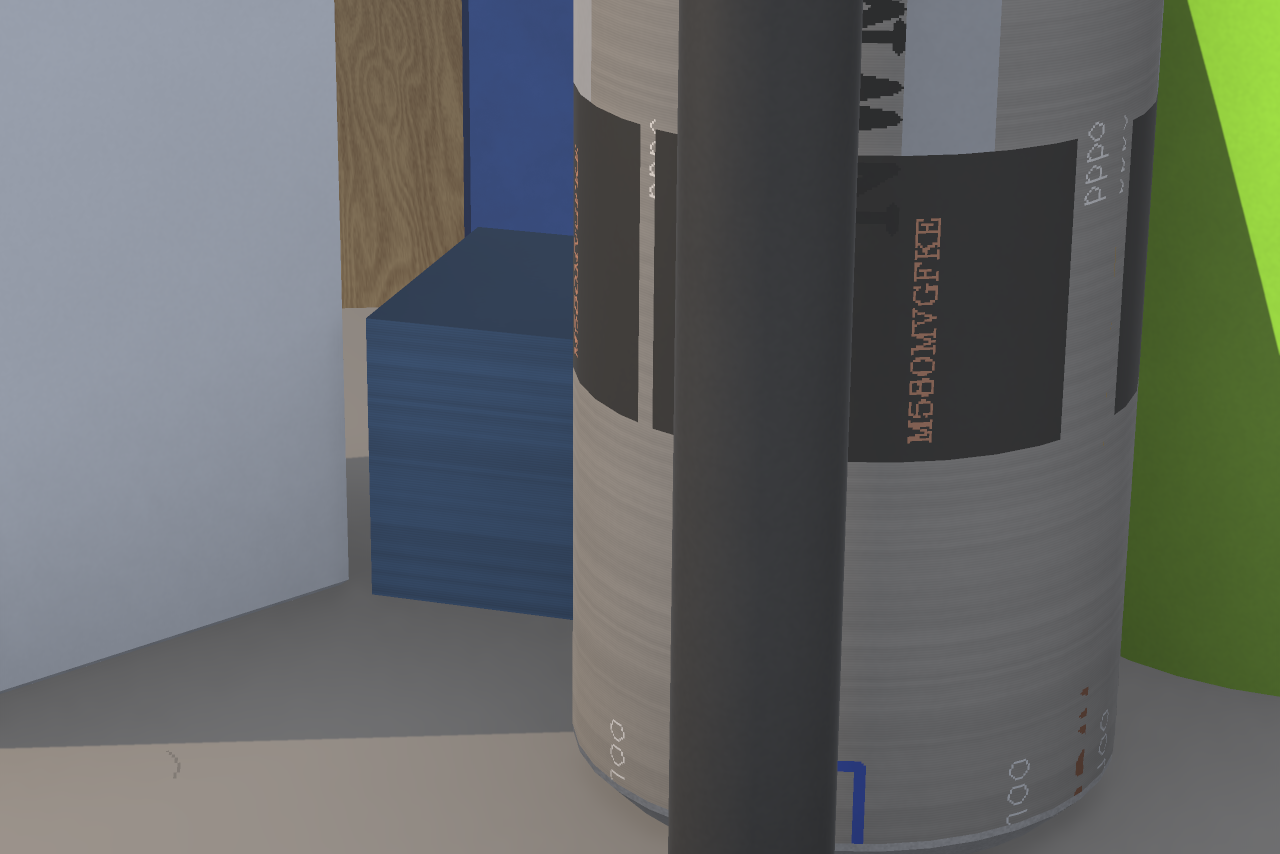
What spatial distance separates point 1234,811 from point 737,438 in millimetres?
100

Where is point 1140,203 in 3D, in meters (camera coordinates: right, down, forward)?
(0.055, -0.025, 0.348)

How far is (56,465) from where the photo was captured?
39.6 centimetres

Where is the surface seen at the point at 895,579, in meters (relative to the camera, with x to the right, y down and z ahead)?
(0.028, 0.017, 0.342)

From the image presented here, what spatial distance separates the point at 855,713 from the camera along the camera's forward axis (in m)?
0.348

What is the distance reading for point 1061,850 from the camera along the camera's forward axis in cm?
36.3

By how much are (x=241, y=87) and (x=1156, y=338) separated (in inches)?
4.75

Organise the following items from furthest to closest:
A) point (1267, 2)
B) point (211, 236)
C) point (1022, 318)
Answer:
point (211, 236)
point (1267, 2)
point (1022, 318)

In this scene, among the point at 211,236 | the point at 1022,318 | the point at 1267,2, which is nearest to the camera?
the point at 1022,318

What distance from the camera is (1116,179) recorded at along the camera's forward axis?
13.39 inches

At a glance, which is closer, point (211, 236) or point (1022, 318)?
point (1022, 318)

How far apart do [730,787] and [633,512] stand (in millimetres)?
44

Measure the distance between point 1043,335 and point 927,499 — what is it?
0.022 meters

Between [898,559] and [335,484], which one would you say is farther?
[335,484]

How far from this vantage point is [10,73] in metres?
0.377

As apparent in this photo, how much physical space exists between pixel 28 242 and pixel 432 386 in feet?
0.199

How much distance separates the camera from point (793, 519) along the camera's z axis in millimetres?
310

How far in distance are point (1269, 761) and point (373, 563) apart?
4.90 inches

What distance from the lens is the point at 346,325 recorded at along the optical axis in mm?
543

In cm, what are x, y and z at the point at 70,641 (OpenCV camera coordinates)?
(-7.3, 2.8, 40.5)

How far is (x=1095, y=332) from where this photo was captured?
0.344 meters

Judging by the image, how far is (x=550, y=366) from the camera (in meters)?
0.413

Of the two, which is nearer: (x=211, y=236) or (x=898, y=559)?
(x=898, y=559)
